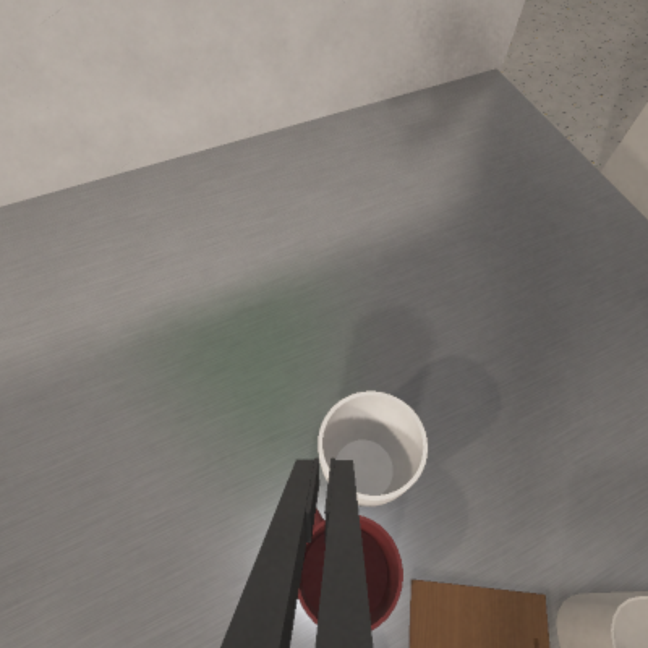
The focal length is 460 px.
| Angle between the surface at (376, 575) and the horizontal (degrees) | 0 |
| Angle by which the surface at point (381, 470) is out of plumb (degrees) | 90 |
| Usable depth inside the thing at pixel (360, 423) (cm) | 9.7 |
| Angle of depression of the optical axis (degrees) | 61 |
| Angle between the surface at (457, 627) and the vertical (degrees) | 90 |
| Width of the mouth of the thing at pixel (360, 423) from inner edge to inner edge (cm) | 8.0 |
